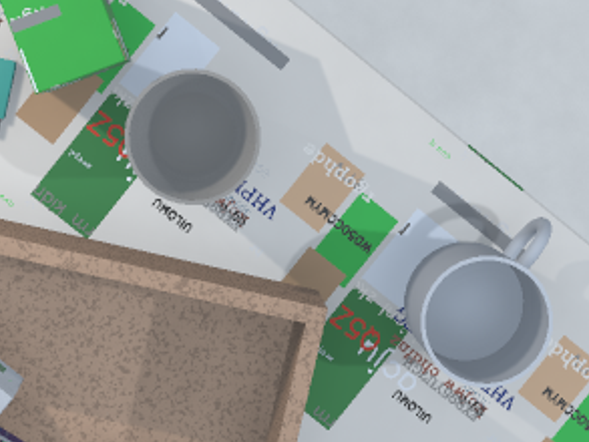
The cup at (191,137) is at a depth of 149 cm.
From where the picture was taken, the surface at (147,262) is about 142 cm away.
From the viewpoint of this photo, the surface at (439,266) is 143 cm away.
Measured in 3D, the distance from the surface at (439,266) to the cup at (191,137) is 20 cm.
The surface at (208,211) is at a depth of 149 cm.
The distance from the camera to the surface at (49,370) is 149 cm.
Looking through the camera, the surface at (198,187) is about 143 cm away.
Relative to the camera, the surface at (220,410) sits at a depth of 150 cm.
